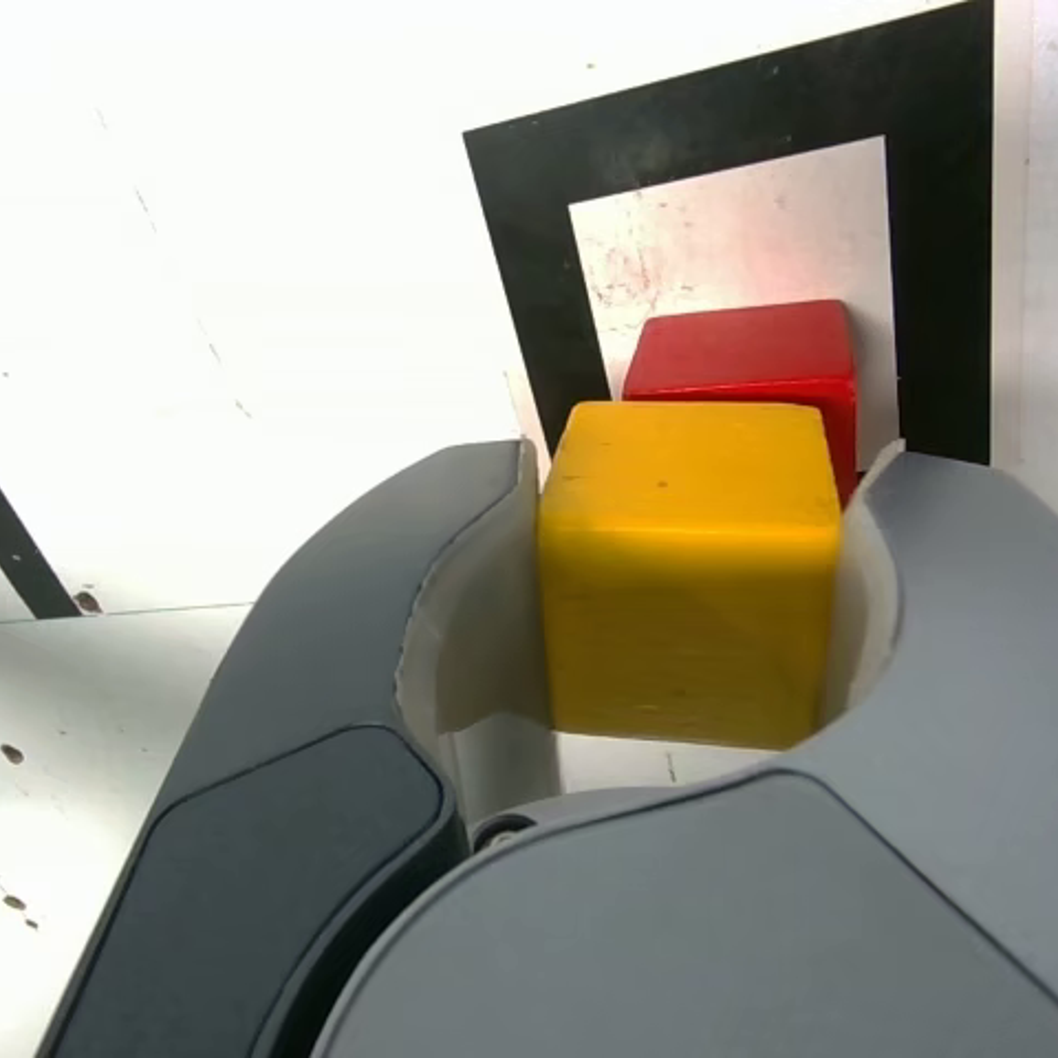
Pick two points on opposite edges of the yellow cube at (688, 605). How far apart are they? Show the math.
Real size ~ 5.1 cm
Endpoints: (688, 404), (688, 739)
Apparent size = 739 - 404 = 335 px
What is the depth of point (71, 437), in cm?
23.9
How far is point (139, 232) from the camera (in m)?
0.201
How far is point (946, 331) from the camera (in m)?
0.174
